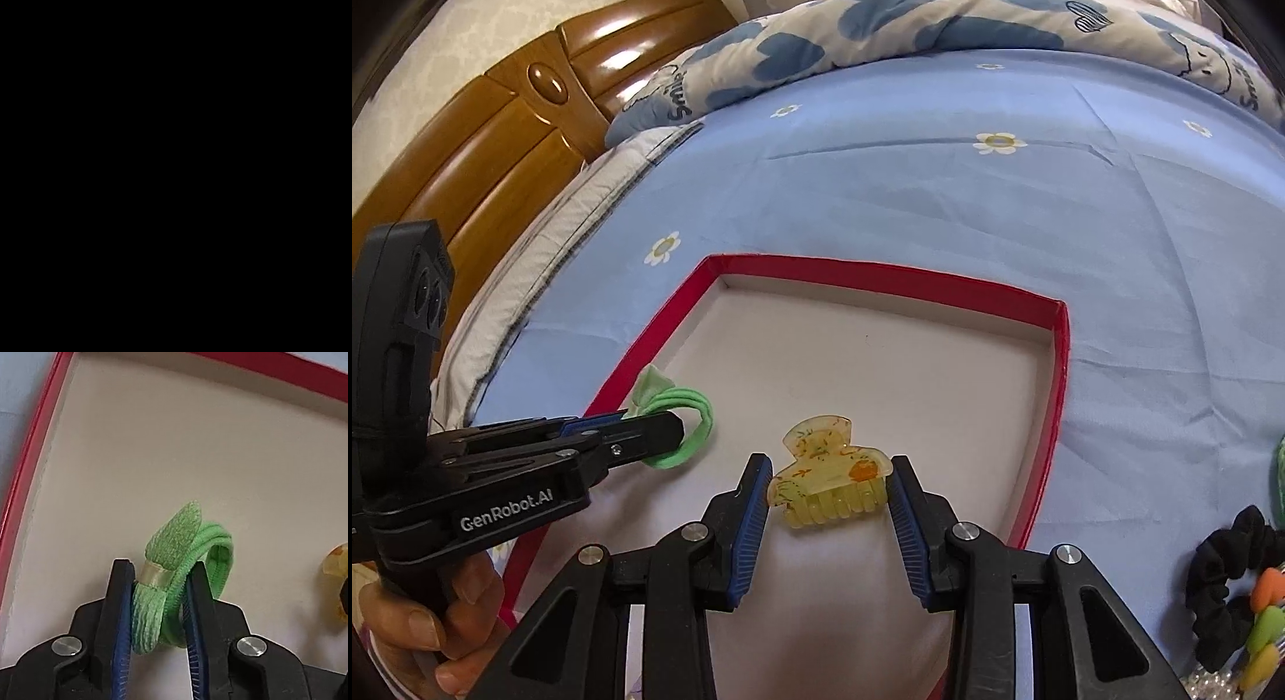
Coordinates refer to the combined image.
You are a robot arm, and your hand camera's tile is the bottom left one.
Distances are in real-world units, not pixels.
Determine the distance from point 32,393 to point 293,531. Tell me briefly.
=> Straight-line distance, point 32,393 to point 293,531: 0.125 metres.
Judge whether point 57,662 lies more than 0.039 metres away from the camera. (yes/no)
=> yes
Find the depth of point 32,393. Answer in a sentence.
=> Measured from the camera, point 32,393 is 0.147 metres away.
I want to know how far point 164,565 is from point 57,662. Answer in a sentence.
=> The Euclidean distance from point 164,565 to point 57,662 measures 0.047 metres.
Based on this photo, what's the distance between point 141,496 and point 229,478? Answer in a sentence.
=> In the real scene, point 141,496 and point 229,478 are separated by 0.039 metres, point to point.
